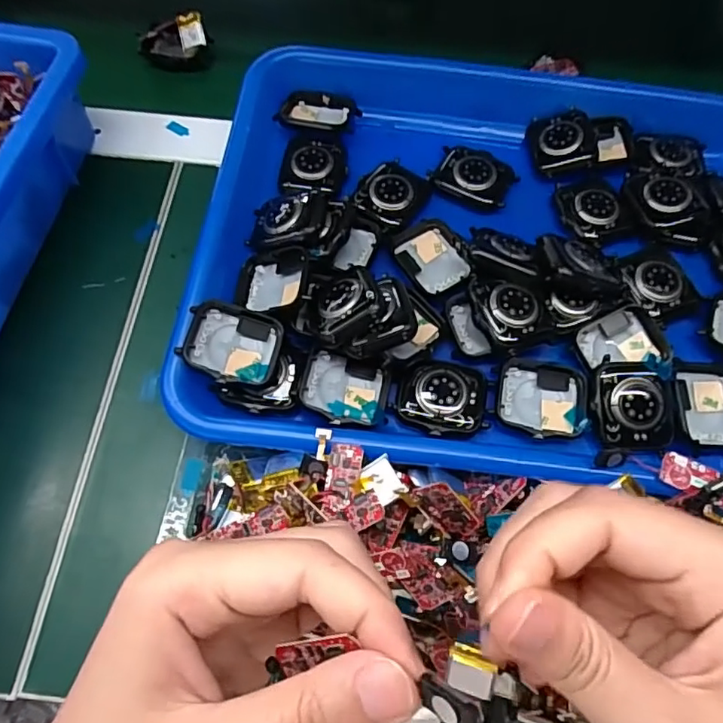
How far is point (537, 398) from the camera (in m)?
0.269
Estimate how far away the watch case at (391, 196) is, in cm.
31.7
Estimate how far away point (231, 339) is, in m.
0.257
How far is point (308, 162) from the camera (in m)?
0.315
